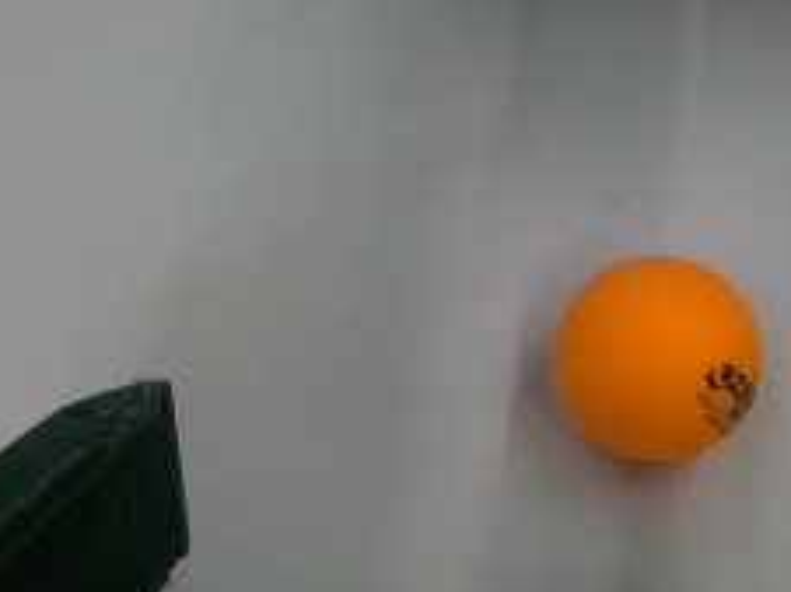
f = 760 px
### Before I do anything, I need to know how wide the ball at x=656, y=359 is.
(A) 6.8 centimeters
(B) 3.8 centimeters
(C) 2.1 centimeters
B

